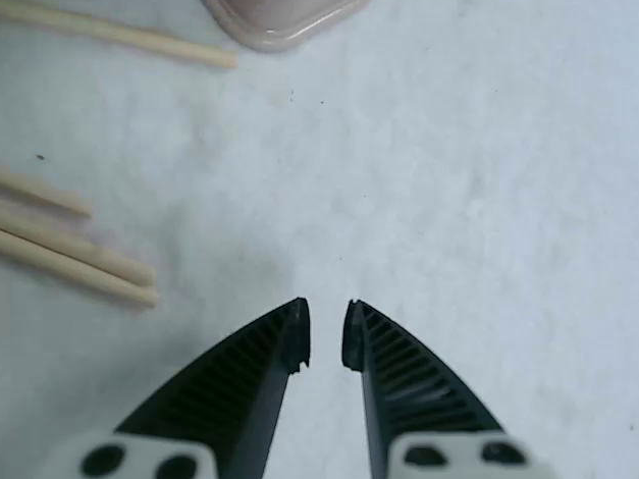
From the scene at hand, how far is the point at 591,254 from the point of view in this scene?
18.8 cm

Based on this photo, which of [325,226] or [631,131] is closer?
[325,226]

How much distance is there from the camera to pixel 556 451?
0.168m

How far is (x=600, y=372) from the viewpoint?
178 mm

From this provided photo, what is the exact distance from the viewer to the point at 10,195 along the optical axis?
5.04 inches

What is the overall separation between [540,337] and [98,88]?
17.6 centimetres

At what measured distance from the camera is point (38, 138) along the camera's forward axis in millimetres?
133

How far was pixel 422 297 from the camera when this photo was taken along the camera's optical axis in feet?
0.527

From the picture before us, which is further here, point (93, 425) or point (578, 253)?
point (578, 253)

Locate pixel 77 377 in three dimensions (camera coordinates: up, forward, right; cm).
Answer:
(-3.8, 12.8, -6.6)

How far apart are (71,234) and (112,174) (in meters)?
0.021

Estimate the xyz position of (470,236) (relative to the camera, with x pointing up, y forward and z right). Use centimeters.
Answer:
(0.1, 17.1, 5.7)

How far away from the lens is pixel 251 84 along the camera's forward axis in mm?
156

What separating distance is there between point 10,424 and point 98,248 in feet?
0.162

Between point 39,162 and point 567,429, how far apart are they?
197 millimetres

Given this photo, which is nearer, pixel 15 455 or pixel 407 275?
pixel 15 455

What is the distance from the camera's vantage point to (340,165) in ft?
0.526

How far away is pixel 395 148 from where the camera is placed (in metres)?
0.169

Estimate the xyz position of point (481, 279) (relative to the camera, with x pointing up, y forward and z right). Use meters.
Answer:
(-0.015, 0.169, 0.060)

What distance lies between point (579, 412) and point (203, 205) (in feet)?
0.514
